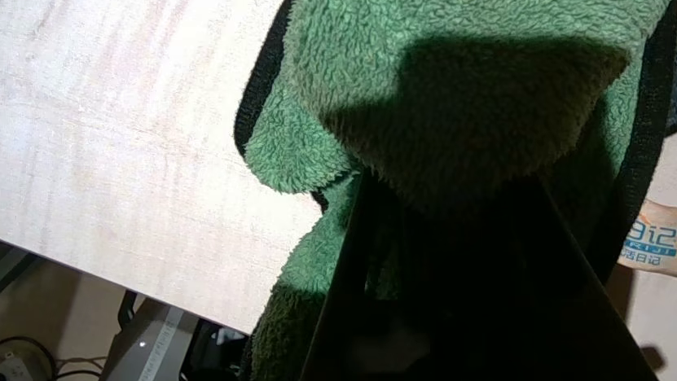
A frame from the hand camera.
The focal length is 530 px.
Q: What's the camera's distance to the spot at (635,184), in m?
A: 0.12
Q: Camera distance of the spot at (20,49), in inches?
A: 9
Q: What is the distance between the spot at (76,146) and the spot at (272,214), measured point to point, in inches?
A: 4
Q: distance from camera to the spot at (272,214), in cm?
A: 23
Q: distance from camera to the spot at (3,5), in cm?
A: 23
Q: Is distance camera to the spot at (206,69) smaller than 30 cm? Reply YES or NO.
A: YES
